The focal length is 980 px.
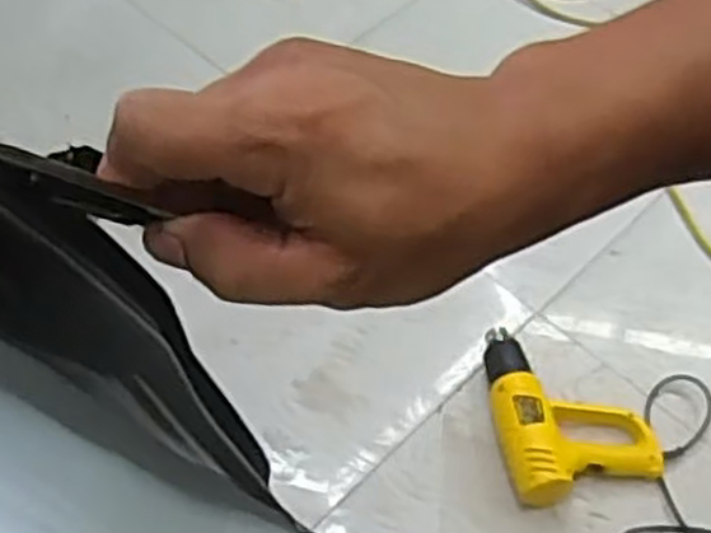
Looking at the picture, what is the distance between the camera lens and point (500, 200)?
27.2cm

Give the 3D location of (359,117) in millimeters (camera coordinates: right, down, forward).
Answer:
(1, -39, 256)

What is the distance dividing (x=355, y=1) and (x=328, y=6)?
0.05 metres

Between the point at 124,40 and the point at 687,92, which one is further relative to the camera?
the point at 124,40

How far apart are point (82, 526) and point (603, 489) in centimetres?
109.1

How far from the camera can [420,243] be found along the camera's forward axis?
269mm

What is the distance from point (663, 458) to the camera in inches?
49.78

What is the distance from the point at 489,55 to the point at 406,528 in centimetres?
89.2

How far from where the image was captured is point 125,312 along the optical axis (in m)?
0.30

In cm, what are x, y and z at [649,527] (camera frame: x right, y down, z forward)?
(38.6, 34.2, 123.9)

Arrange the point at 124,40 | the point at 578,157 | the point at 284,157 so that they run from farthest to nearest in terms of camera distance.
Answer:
the point at 124,40 > the point at 578,157 > the point at 284,157

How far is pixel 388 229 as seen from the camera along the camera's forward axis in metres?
0.26

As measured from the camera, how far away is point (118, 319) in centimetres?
30.0

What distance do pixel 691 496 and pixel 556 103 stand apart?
1106 mm

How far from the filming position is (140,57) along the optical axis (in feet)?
6.11

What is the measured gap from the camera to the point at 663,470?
4.146 ft

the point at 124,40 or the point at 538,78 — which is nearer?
the point at 538,78

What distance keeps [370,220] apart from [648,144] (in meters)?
0.09

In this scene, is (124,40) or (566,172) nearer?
(566,172)

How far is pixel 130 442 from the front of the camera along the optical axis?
0.30 metres

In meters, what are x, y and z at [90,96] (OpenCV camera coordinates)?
(-0.434, -0.282, 1.683)

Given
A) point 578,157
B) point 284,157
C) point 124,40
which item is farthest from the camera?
point 124,40

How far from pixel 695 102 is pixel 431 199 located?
86mm
